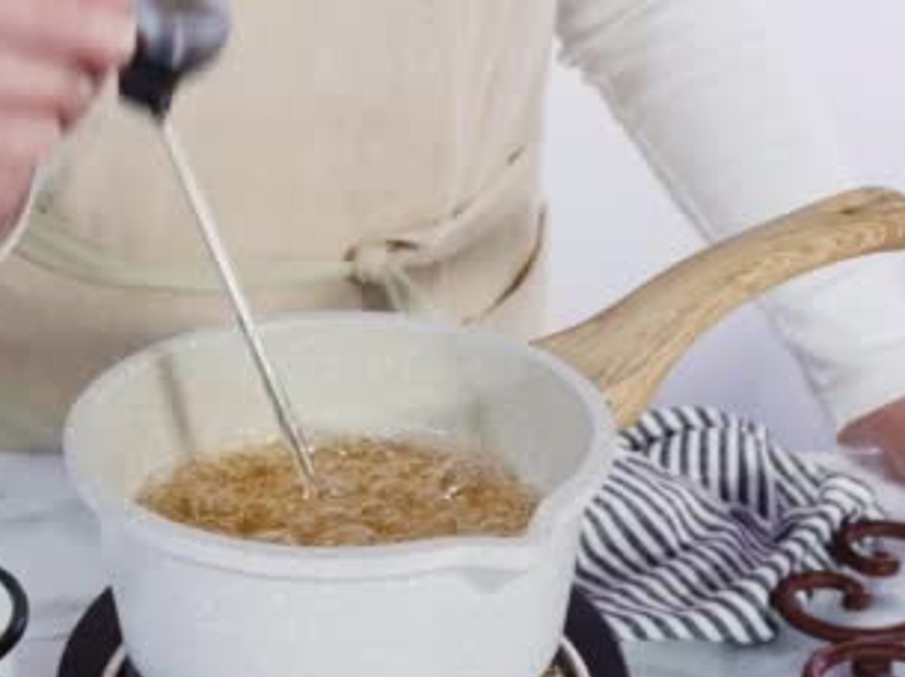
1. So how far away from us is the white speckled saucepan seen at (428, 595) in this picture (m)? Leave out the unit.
0.741
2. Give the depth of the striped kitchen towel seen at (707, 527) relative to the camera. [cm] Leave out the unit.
101.6
